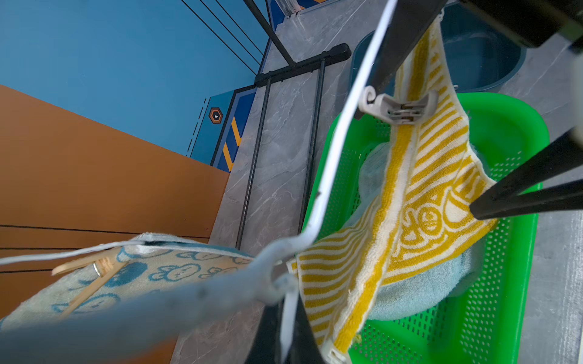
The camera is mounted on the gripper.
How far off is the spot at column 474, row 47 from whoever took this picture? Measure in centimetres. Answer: Around 36.9 centimetres.
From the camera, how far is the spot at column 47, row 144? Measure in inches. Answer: 14.0 inches.
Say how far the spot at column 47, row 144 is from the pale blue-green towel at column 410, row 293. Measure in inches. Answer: Approximately 24.8 inches.
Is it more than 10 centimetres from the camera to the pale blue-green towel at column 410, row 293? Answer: Yes
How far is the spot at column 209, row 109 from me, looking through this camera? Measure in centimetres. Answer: Roughly 58.2 centimetres.
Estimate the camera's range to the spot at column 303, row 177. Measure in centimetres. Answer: Roughly 50.5 centimetres.
